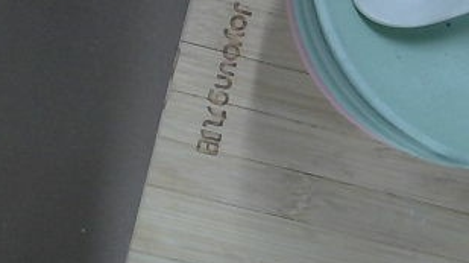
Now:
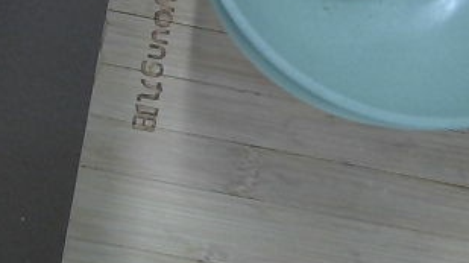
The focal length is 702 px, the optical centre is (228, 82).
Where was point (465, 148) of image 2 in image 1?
out of view
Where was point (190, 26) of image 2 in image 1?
[256, 61]
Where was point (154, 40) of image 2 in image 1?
[221, 71]
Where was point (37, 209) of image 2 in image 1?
[98, 221]
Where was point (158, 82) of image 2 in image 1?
[223, 110]
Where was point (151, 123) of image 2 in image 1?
[214, 148]
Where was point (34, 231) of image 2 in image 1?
[94, 243]
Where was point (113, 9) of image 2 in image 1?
[185, 41]
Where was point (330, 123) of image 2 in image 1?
[377, 157]
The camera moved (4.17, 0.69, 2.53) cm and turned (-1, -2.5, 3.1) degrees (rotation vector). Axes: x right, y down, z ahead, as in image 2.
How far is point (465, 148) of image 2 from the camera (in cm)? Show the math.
In image 1: out of view, so can't triangulate
Depth by eye ≈ 29.7 cm
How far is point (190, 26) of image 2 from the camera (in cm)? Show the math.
In image 1: (256, 61)
Lens distortion: small
Without the rotation = (256, 61) rotated by (1, 2.5, -3.1) degrees = (285, 46)
Disparity in x = 285 − 190 = 95 px
Pixels from centre = 285 − 228 = 57 px
Depth = (focal length × move right − pixels from centre × move ahead) / disparity = (702 × 4.17 − 57 × 2.53) / 95 = (2927.34 − 144.21) / 95 = 2783.13 / 95 = 29.3 cm
